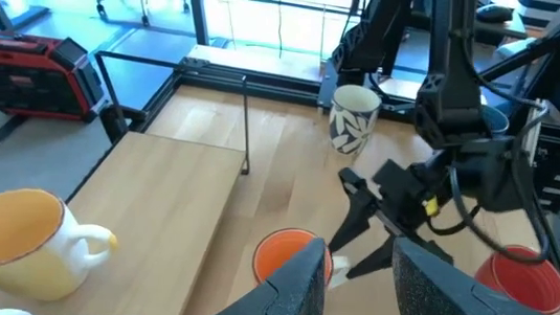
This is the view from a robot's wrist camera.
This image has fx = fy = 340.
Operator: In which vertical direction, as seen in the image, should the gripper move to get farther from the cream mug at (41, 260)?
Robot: up
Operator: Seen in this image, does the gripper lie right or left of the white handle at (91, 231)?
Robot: right
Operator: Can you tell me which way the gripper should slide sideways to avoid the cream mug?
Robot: right
